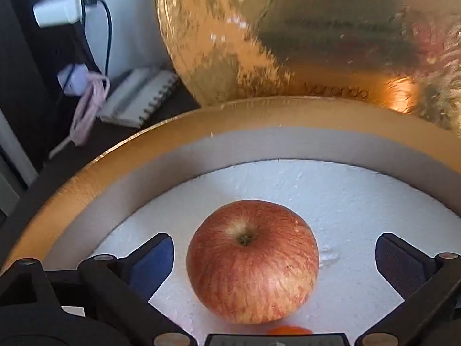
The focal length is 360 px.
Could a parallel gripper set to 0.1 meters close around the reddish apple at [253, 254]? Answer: Yes
